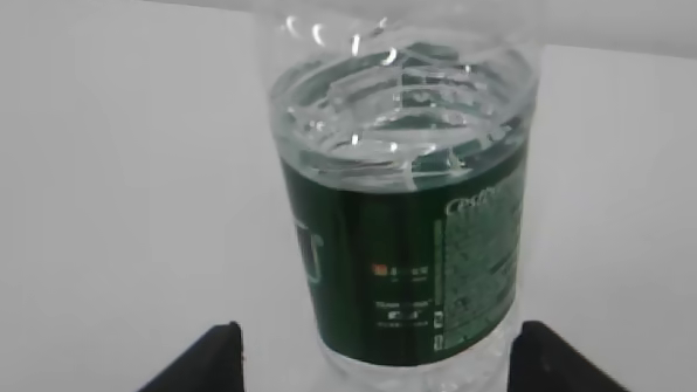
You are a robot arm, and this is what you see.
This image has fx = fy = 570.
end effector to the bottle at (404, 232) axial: 9 millimetres
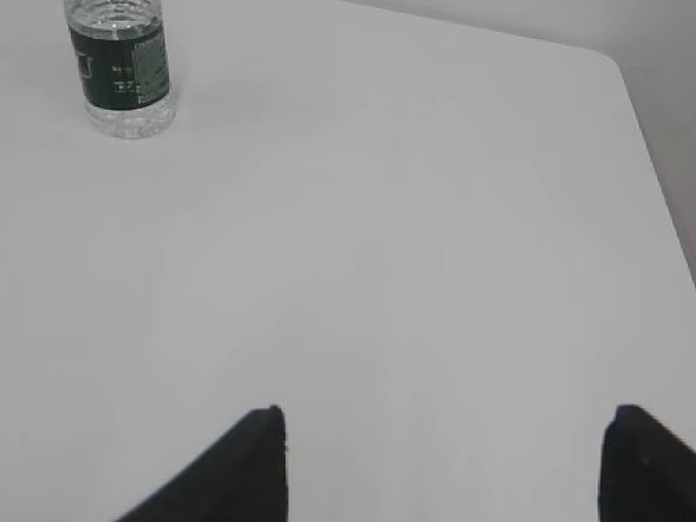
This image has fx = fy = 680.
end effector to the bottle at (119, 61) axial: 384 millimetres
